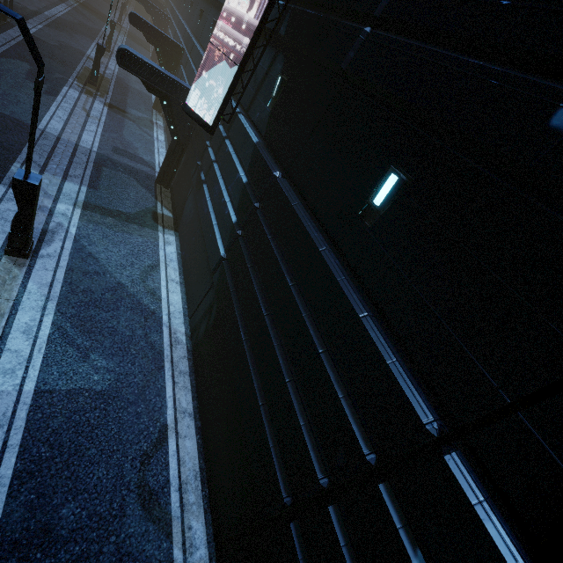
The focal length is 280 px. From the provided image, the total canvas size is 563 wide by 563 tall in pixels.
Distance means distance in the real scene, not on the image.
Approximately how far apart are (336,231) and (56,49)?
26.9m

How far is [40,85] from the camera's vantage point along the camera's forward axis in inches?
223

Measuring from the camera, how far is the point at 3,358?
6.22 m

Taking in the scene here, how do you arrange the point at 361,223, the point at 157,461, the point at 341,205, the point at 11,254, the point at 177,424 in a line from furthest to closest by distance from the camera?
the point at 11,254 → the point at 177,424 → the point at 157,461 → the point at 341,205 → the point at 361,223

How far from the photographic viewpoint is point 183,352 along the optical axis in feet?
29.1

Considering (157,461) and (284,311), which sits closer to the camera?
(284,311)

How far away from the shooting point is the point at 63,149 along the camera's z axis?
12.4 metres

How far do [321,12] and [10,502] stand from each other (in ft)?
39.2

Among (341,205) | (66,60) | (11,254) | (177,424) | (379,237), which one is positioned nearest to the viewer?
(379,237)

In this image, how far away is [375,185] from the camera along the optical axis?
4641mm

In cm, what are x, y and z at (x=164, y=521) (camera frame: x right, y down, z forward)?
(-244, 499, 586)

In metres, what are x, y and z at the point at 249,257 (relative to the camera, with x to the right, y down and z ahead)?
(-0.81, -0.61, 7.12)

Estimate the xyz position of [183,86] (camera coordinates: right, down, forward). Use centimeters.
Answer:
(-426, -846, 1222)

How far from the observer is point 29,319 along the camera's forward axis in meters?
7.01

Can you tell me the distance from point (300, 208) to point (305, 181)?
71cm

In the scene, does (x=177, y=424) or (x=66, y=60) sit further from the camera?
(x=66, y=60)

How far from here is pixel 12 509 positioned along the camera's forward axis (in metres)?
4.84

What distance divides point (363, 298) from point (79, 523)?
21.5ft

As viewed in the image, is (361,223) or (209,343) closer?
(361,223)

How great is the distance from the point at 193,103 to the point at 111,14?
45.8 m

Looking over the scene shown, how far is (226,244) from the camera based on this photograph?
8.14 meters

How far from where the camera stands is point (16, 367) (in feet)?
20.4

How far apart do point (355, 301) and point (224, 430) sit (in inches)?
185
